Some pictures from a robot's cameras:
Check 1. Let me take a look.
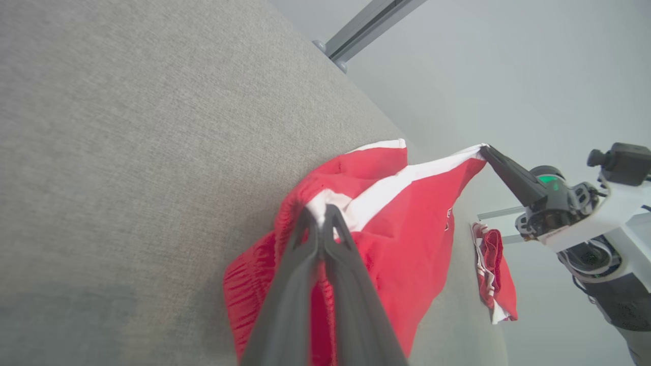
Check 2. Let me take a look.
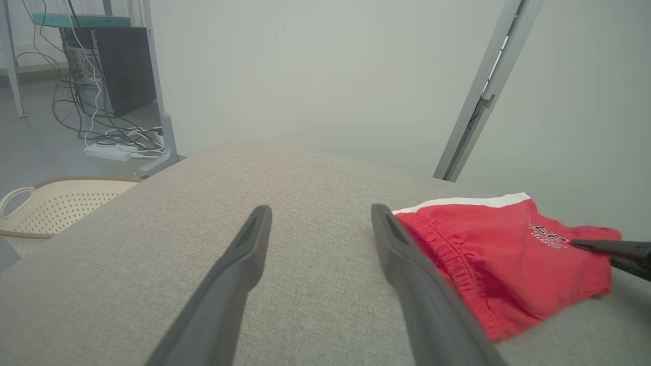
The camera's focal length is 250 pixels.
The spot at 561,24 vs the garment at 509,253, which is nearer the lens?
The garment at 509,253

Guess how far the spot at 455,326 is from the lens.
5.6 cm

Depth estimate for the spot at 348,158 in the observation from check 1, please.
23.0 cm

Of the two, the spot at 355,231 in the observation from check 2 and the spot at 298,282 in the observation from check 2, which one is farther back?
The spot at 355,231 in the observation from check 2

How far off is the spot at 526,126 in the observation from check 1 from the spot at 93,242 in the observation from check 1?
90.2 cm

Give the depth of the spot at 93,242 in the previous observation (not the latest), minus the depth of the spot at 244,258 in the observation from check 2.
2.7 cm

